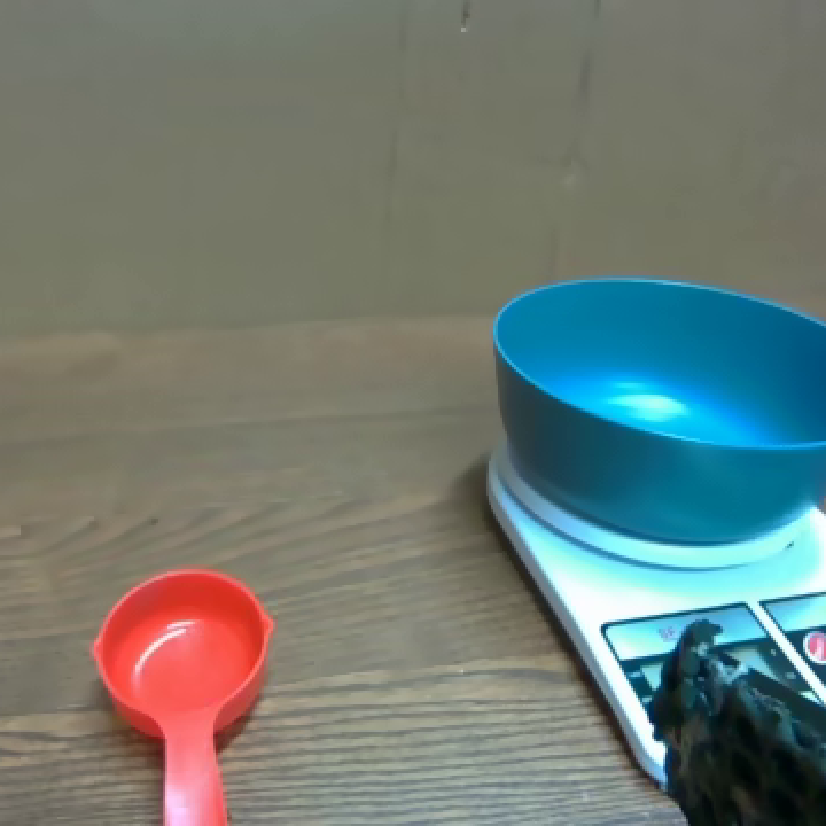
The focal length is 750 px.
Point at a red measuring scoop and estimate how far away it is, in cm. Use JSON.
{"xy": [189, 627], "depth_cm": 31.0}
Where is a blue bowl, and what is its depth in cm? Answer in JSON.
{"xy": [694, 402], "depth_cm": 40.4}
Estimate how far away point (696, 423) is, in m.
0.397
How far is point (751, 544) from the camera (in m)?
0.314
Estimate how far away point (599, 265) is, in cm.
64.1
